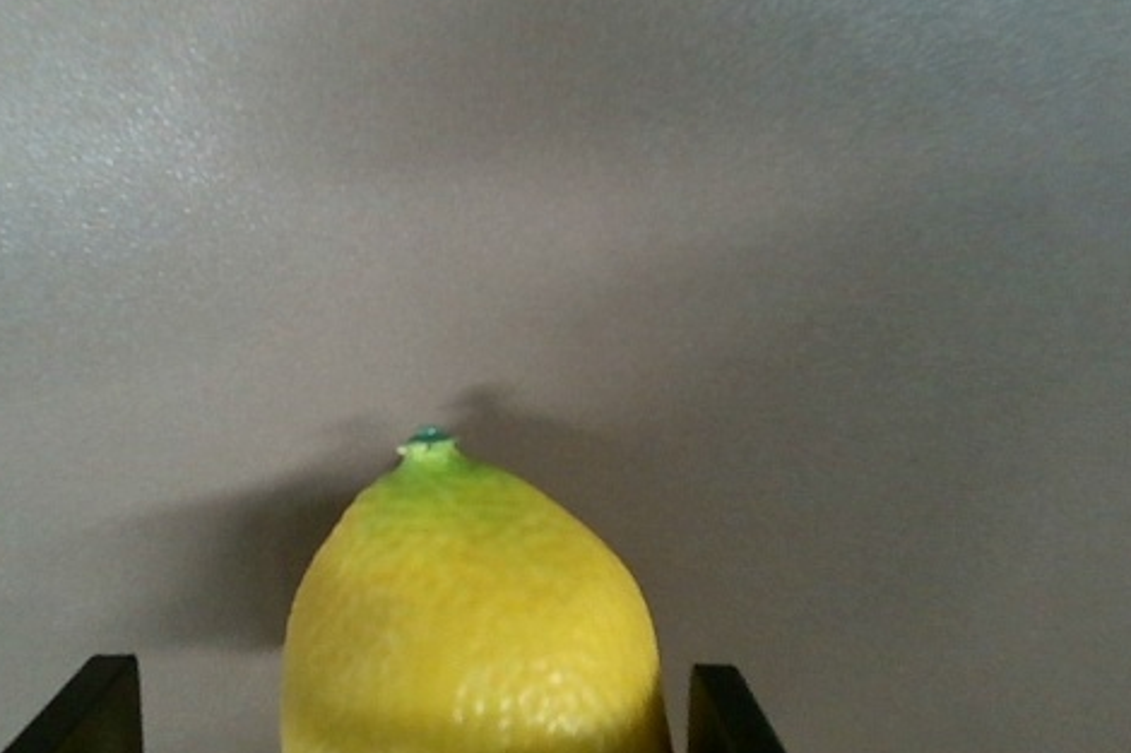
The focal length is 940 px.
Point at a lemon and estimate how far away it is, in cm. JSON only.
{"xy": [475, 737], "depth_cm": 11.9}
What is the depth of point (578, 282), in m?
0.161
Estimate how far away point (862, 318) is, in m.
0.164
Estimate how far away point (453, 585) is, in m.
0.129
